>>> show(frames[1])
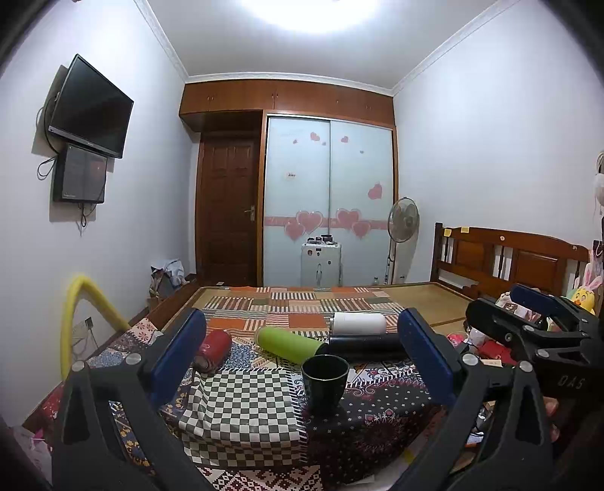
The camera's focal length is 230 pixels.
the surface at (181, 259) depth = 2574mm
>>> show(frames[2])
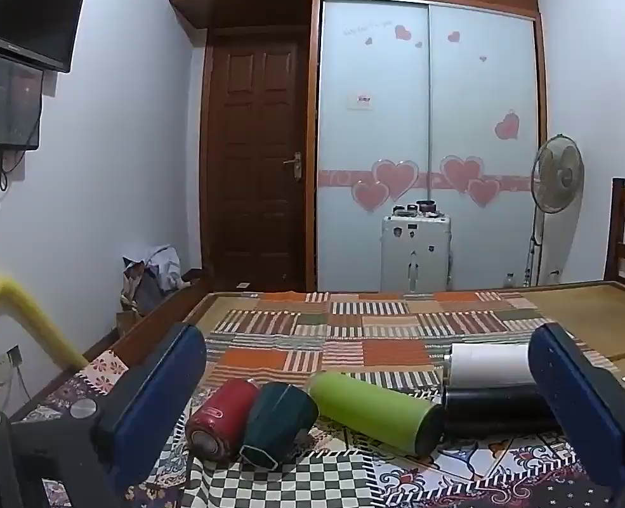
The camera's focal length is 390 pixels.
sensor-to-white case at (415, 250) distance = 1965mm
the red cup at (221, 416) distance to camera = 393mm
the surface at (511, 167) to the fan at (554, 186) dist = 537mm
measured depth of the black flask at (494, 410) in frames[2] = 378mm
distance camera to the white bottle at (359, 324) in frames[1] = 511mm
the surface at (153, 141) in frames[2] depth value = 2252mm
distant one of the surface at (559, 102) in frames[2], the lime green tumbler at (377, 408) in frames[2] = The surface at (559, 102) in frames[2]
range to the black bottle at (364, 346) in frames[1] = 444mm
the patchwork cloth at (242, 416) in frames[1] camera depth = 282mm
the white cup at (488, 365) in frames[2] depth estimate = 442mm
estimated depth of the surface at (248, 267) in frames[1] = 2957mm
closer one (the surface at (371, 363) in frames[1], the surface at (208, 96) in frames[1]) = The surface at (371, 363) in frames[1]
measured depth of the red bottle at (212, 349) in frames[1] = 406mm
